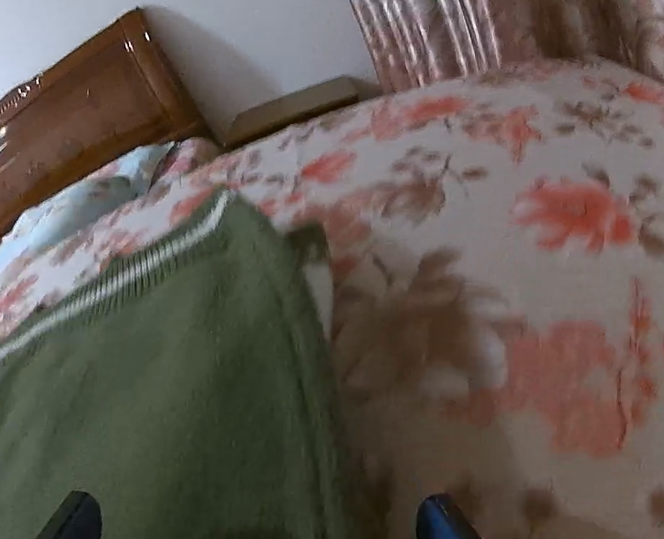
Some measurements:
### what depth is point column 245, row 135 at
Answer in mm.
Approximately 1426 mm.

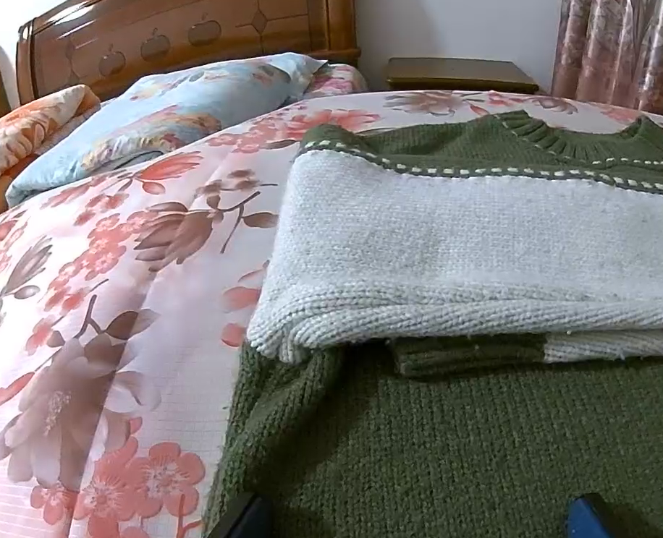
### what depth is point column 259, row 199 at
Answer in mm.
Approximately 258 mm.

